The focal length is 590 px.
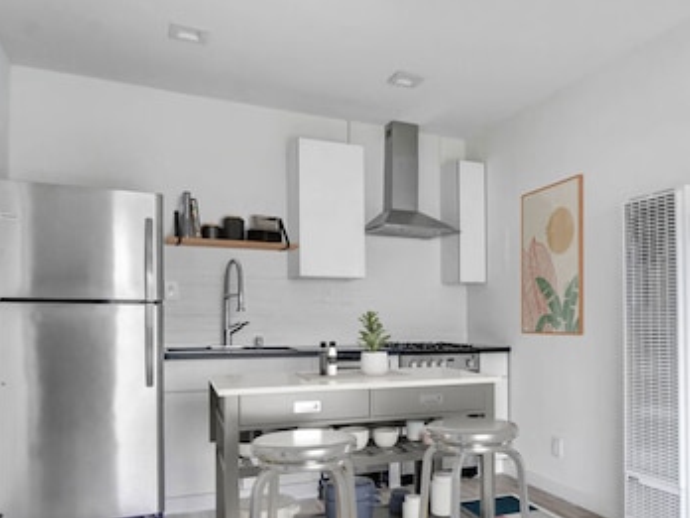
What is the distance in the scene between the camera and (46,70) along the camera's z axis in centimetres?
410

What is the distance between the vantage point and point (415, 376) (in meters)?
2.54

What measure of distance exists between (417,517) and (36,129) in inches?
130

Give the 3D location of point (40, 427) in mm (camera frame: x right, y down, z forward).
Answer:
(-1523, 877, 3242)

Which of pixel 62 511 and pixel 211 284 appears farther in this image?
pixel 211 284

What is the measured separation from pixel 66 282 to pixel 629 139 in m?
3.14

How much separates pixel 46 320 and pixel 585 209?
3063 mm

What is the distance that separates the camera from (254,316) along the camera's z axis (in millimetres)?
4389

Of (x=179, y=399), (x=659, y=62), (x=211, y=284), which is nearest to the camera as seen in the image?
(x=659, y=62)

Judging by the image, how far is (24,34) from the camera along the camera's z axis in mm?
3555

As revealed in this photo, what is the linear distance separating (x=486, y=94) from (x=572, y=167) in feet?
2.64

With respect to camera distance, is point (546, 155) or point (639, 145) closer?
point (639, 145)

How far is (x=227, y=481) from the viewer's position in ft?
7.46

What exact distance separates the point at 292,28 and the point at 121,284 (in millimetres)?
1643

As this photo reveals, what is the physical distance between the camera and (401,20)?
10.1ft

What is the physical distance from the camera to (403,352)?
156 inches

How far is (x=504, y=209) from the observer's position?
4410mm

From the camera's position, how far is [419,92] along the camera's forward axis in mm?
4024

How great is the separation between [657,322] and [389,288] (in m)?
2.39

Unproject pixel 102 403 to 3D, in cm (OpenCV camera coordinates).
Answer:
(-127, 79, 334)

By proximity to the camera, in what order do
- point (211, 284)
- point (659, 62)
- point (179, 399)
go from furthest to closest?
point (211, 284) → point (179, 399) → point (659, 62)

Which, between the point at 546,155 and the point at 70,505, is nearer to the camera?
the point at 70,505

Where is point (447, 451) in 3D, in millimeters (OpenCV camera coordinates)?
(386, 721, 2117)
